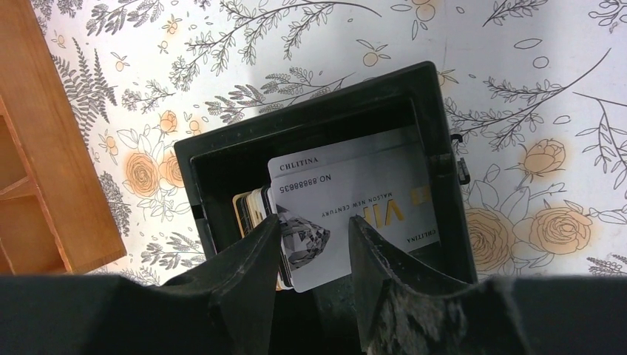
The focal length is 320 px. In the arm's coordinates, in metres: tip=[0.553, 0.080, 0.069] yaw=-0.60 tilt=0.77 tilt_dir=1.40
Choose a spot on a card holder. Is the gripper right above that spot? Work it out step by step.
Card holder: pixel (395, 101)
Spot straight below the gripper: (314, 220)
Error right in the image ~ 0.036 m
Error up in the image ~ 0.052 m
Image right, in the arm's axes = (cos(yaw), sin(yaw)) = (cos(-0.60), sin(-0.60)) = (0.825, -0.565)
Image up, in the arm's axes = (-sin(yaw), cos(yaw)) = (0.565, 0.825)
Move = error right * image right + error up * image up = 0.036 * (0.825, -0.565) + 0.052 * (0.565, 0.825) = (0.059, 0.023) m
Goal = tip + move = (0.553, 0.080) + (0.059, 0.023) = (0.612, 0.103) m
Length of the move = sqrt(0.059**2 + 0.023**2) = 0.063 m
Lined up (within 0.02 m)? 0.063 >= 0.02, so no
